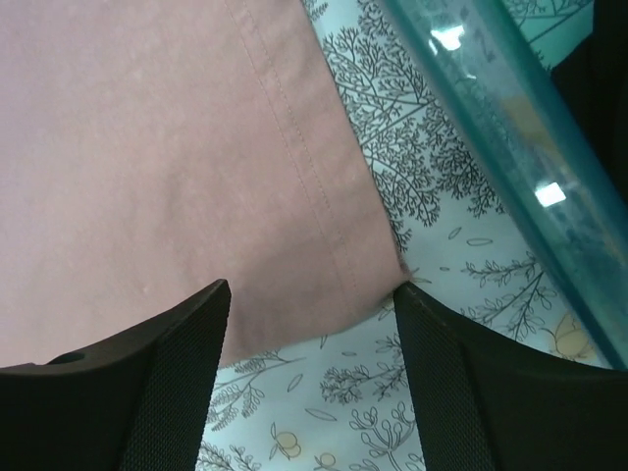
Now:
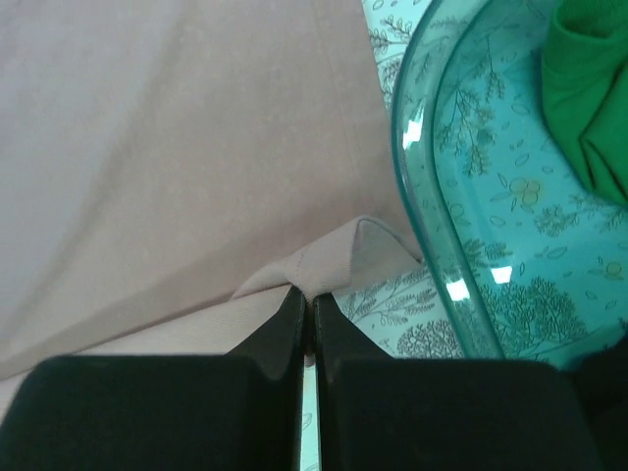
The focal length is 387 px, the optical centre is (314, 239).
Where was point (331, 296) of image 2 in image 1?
on the gripper
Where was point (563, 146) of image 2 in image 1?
out of view
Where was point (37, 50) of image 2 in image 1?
out of view
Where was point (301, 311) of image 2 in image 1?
on the gripper
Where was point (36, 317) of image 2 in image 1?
out of view
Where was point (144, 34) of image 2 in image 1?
out of view
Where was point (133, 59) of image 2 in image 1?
out of view
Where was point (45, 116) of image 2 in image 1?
out of view
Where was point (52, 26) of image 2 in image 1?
out of view
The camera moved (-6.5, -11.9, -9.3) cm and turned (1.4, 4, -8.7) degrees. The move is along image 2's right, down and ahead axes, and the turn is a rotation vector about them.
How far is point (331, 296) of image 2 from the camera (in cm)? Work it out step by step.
Match in image 1: it moves with the camera, so can't triangulate
Depth ≈ 12.5 cm
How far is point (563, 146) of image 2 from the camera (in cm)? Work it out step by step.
Match in image 1: out of view, so can't triangulate
Depth ≈ 20.4 cm
